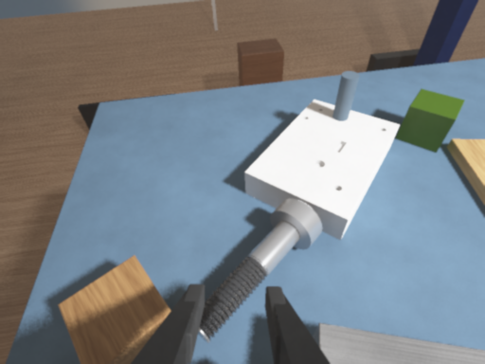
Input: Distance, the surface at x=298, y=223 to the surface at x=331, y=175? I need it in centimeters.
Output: 6.3 centimeters
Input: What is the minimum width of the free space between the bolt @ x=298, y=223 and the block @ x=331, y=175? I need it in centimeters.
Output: 0.7 centimeters
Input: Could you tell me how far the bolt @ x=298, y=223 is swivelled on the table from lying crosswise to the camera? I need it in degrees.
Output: 48°
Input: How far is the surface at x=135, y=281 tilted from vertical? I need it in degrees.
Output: 90°
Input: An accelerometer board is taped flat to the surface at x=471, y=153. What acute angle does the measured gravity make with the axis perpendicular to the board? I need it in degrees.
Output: 0°
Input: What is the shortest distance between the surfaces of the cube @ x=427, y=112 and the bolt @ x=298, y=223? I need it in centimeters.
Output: 16.8 centimeters
